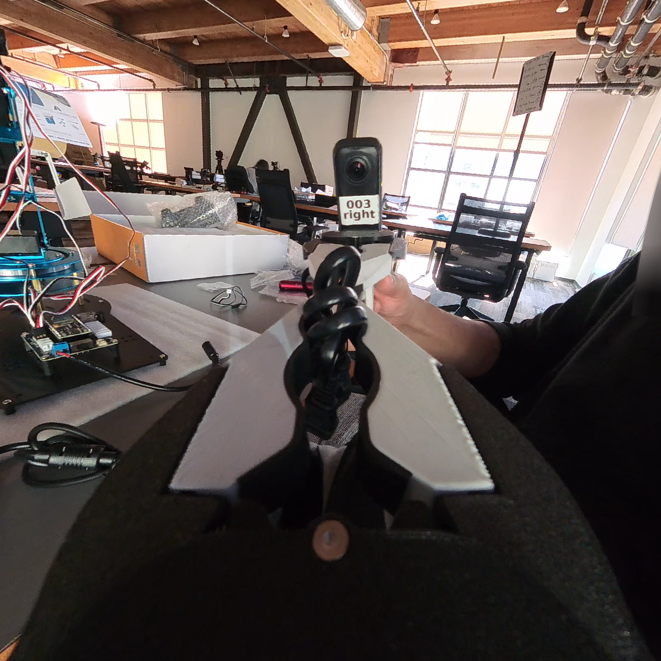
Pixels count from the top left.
Prompt: Tell me: the surface at x=328, y=475 or the surface at x=51, y=101, which is nearer the camera?
Response: the surface at x=328, y=475

Prompt: Compute the depth of the surface at x=392, y=494 in camera coordinates. (in cm) Round it.
Response: about 7 centimeters

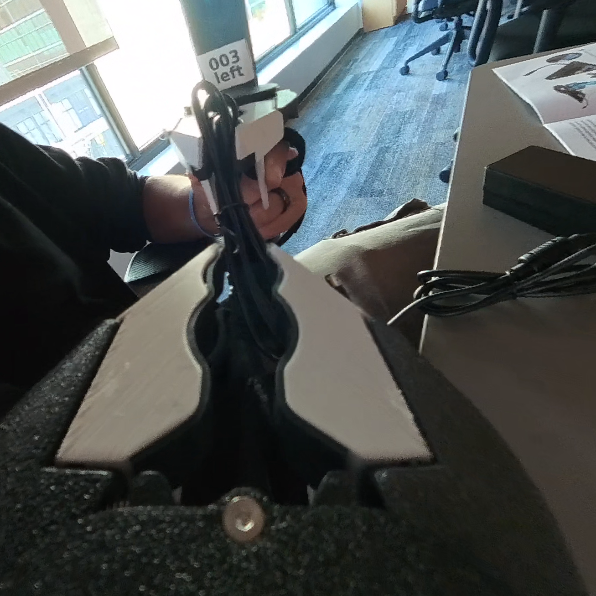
Prompt: Tell me: the surface at x=479, y=74 or the surface at x=225, y=99, which is nearer the camera?
Response: the surface at x=225, y=99

Prompt: Compute the depth of the surface at x=114, y=473 in camera coordinates. (in cm) Round it.
Response: about 6 centimeters

